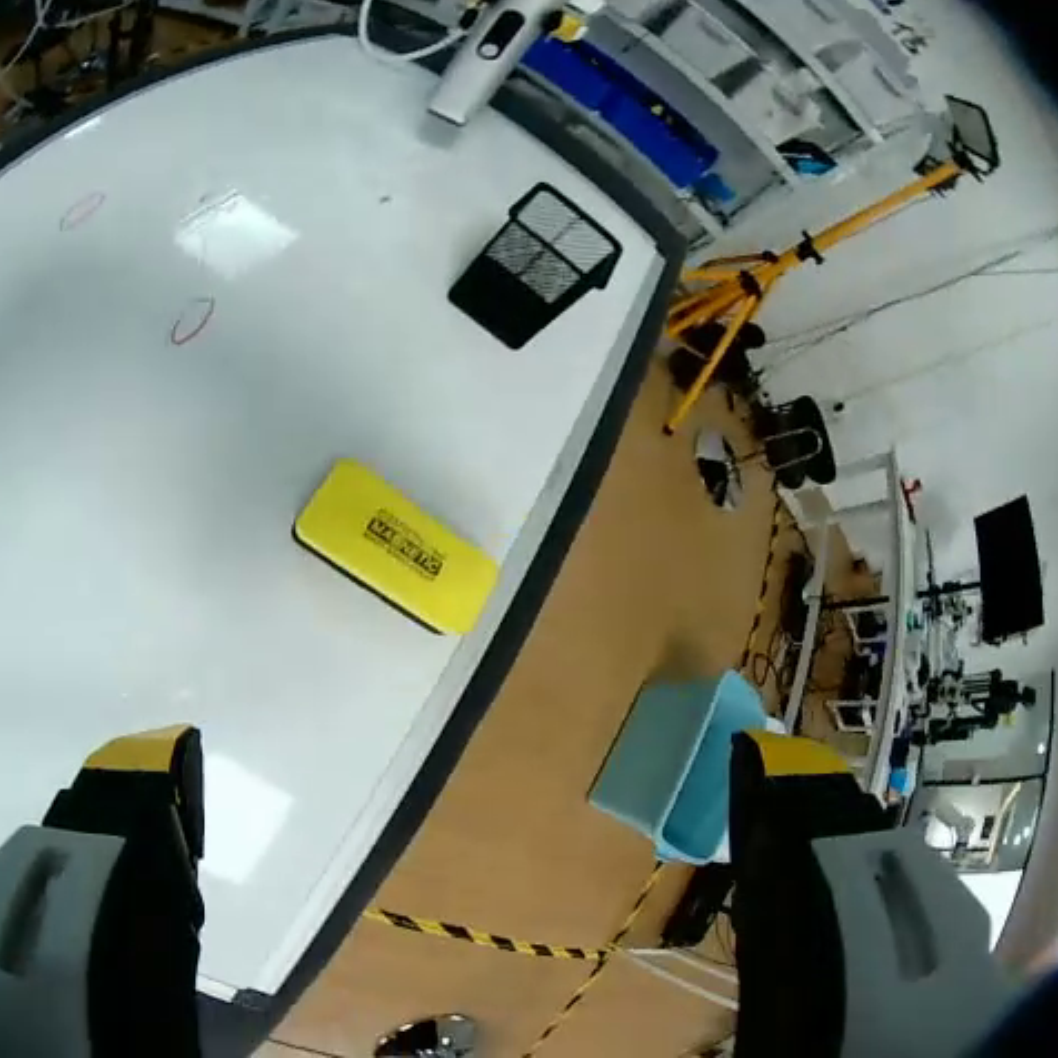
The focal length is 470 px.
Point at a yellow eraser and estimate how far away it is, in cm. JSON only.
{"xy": [396, 550], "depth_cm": 24.0}
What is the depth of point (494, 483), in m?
0.308
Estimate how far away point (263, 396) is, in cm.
24.6
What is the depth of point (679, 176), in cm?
118.0
